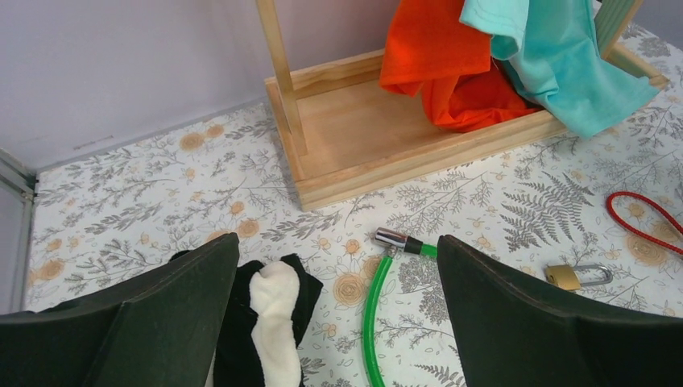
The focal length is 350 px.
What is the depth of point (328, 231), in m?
0.457
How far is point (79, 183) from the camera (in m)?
0.527
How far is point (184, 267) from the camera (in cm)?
10.3
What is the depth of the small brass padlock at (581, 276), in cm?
42.4
